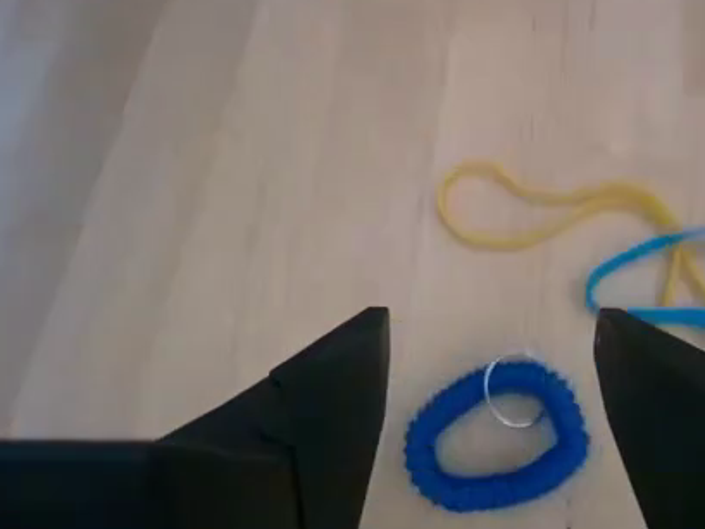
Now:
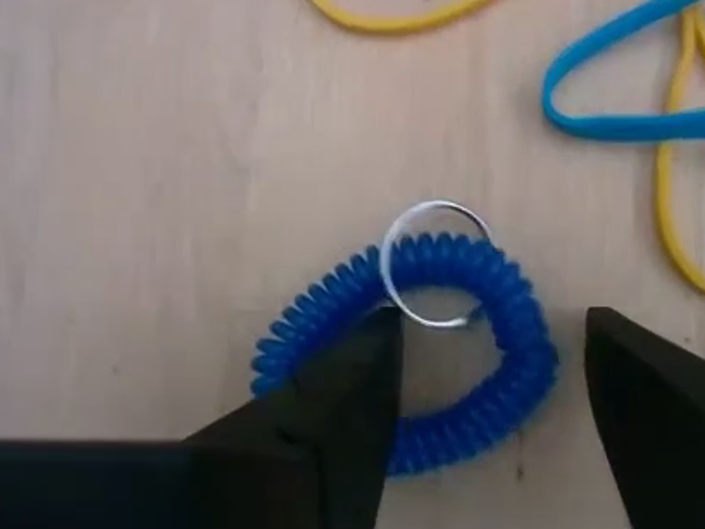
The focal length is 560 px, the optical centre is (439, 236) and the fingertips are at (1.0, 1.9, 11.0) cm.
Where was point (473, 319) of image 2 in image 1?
[539, 419]
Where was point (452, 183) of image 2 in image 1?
[528, 339]
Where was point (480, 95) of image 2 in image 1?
[544, 288]
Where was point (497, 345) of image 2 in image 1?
[554, 432]
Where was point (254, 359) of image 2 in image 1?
[404, 447]
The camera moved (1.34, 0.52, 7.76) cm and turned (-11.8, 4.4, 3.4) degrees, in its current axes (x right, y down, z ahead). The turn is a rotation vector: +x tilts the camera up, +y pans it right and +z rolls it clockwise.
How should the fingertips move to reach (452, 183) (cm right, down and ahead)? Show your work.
In image 1: (528, 339)
Lens distortion: small
Corrected for the turn = (528, 339) rotated by (11.8, -4.4, -3.4) degrees = (486, 218)
Parallax in y = 218 − 183 = 35 px
Pixels from centre = 218 − 236 = -18 px
Depth = (focal length × move down − pixels from centre × move ahead) ÷ parallax = (560 × 0.52 − (-18) × 7.76) ÷ 35 = (291.2 − (-139.68)) ÷ 35 = 430.88 ÷ 35 = 12.3 cm
Right of the camera = (x − centre x) × depth ÷ focal length = (452 − 439) × 12.3 ÷ 560 = 0.3 cm
Down from the camera = (y − centre y) × depth ÷ focal length = (183 − 236) × 12.3 ÷ 560 = -1.2 cm
Offset = (right, down, depth) − fingertips = (0.3, -1.2, 12.3) − (1.0, 1.9, 11.0) = (-0.7, -3.1, 1.3) cm
Between the fingers? no
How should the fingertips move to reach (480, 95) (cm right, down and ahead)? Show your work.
In image 1: (544, 288)
Lens distortion: small
Corrected for the turn = (544, 288) rotated by (11.8, -4.4, -3.4) degrees = (500, 167)
Parallax in y = 167 − 95 = 72 px
Pixels from centre = 167 − 236 = -69 px
Depth = (focal length × move down − pixels from centre × move ahead) ÷ parallax = (560 × 0.52 − (-69) × 7.76) ÷ 72 = (291.2 − (-535.44)) ÷ 72 = 826.64 ÷ 72 = 11.5 cm
Right of the camera = (x − centre x) × depth ÷ focal length = (480 − 439) × 11.5 ÷ 560 = 0.8 cm
Down from the camera = (y − centre y) × depth ÷ focal length = (95 − 236) × 11.5 ÷ 560 = -2.9 cm
Offset = (right, down, depth) − fingertips = (0.8, -2.9, 11.5) − (1.0, 1.9, 11.0) = (-0.2, -4.8, 0.5) cm
Between the fingers? no
